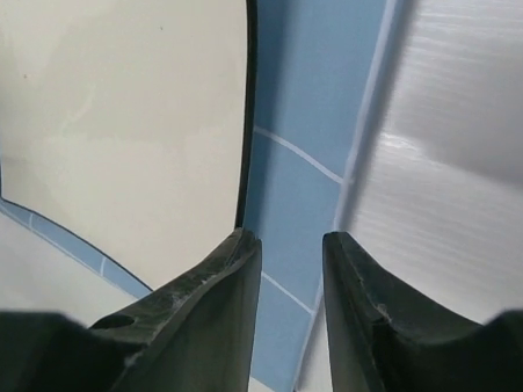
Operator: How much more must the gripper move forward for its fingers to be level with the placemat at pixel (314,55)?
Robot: 7.1 cm
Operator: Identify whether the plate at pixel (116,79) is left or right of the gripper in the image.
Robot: Left
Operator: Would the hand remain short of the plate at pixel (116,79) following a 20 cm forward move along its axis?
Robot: No
